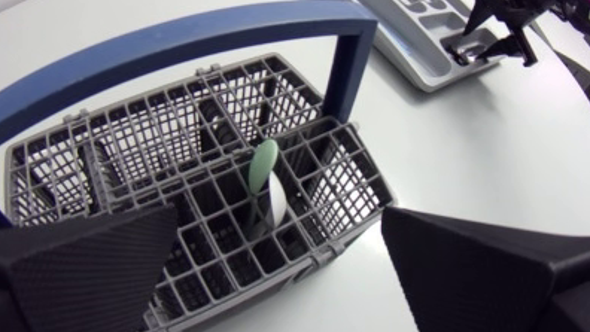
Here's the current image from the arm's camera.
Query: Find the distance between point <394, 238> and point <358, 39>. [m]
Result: 0.099
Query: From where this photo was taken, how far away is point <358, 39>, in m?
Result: 0.155
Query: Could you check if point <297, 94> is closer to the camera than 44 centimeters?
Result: Yes
